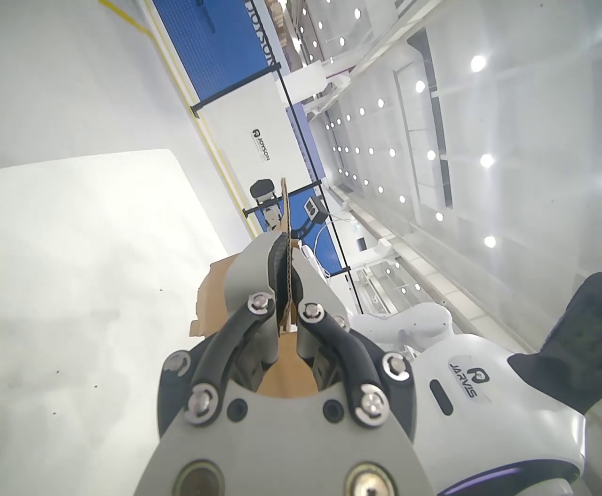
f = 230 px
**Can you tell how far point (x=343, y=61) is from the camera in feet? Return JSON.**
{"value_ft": 15.8}

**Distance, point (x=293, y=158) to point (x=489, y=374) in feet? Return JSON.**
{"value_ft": 9.6}

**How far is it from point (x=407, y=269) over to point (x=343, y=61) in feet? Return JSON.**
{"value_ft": 17.6}

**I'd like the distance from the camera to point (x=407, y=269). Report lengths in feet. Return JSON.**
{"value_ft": 20.2}

